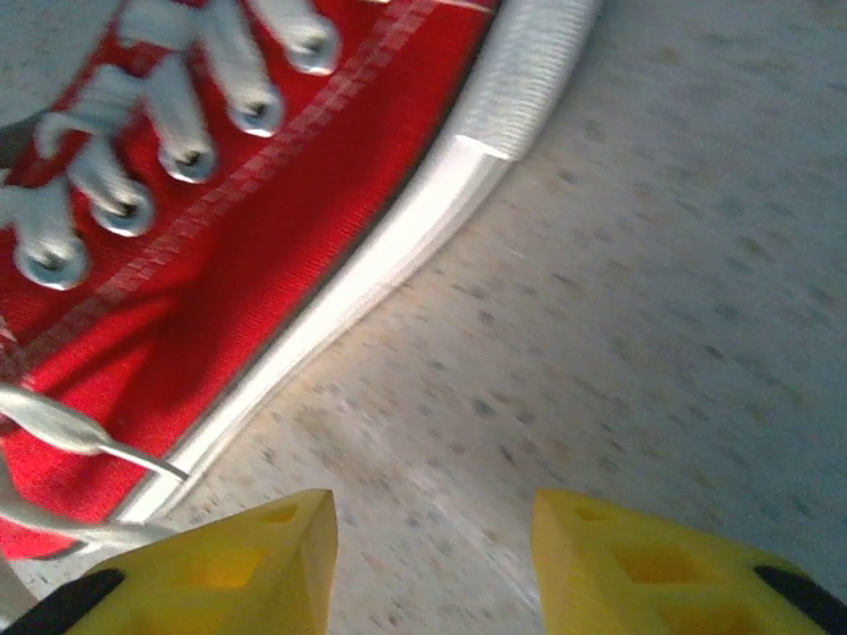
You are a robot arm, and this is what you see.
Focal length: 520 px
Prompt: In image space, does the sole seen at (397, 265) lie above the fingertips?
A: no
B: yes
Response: B

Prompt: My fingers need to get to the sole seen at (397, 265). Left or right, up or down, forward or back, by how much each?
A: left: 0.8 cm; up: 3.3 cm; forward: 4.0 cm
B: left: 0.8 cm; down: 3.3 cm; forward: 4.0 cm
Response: A

